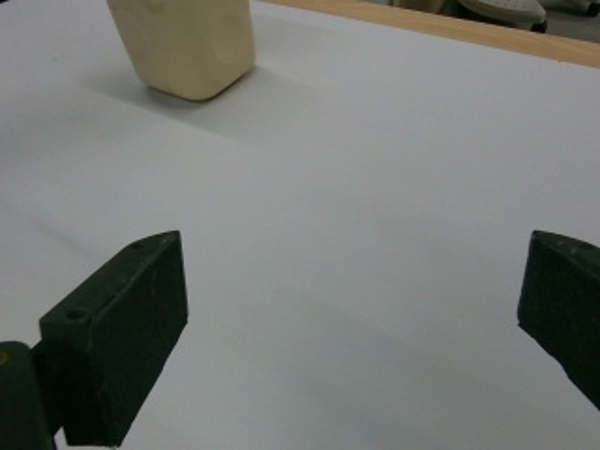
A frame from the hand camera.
Query: Work out how far the cream square cup near (184, 44) is from the camera's viewpoint.
A: 4.8 cm
B: 15.6 cm
C: 28.4 cm
D: 8.6 cm
Result: C
Query: Tell me: the surface at (345, 422) or the surface at (518, 239), which is nearer the camera?
A: the surface at (518, 239)
B: the surface at (345, 422)
Result: B
Query: Need depth of the surface at (132, 254) from the camera.
A: 16.1 cm
B: 4.4 cm
C: 8.4 cm
D: 30.8 cm
Result: C
Query: how far apart the cream square cup near (184, 44) and the surface at (447, 338)
A: 13.2 cm
B: 25.1 cm
Result: B
Query: How far apart are the surface at (315, 299) and the surface at (345, 422) in real space, point to point?
A: 5.8 cm
B: 3.4 cm
C: 2.0 cm
Result: A
Query: From this vantage point, how far off is the surface at (306, 338)?
A: 34.9 cm
B: 65.1 cm
C: 18.7 cm
D: 121.6 cm
Result: C
